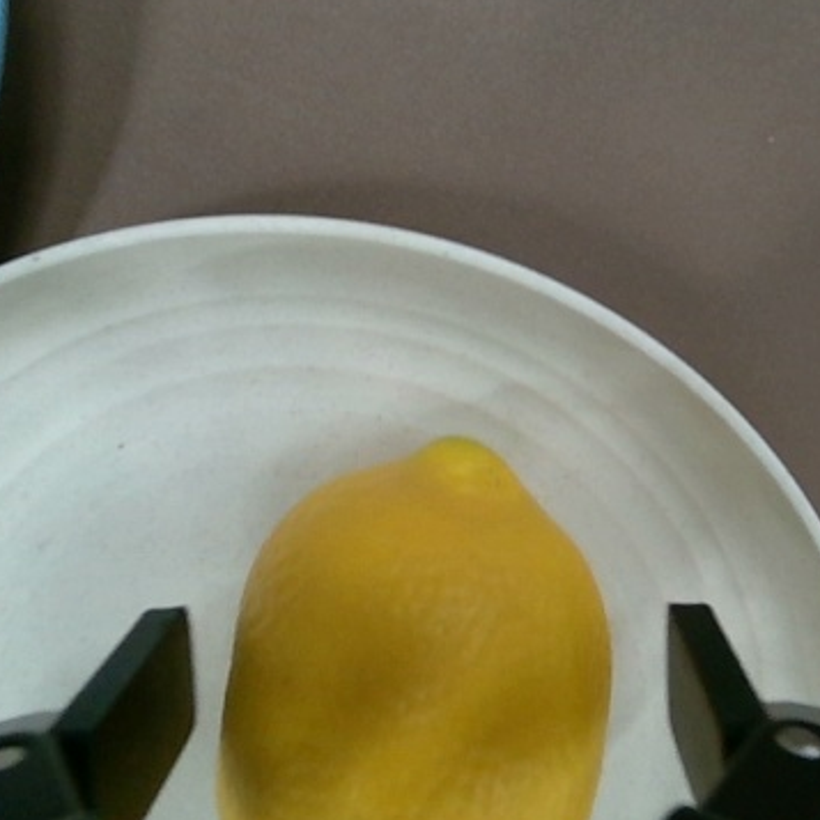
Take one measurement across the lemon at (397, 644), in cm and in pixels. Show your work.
Real span ≈ 6.0 cm
Edges: (235, 644), (609, 644)
Span in the image = 609 − 235 = 374 px
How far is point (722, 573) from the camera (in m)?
0.17
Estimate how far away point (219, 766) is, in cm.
13.9
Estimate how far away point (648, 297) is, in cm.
17.9
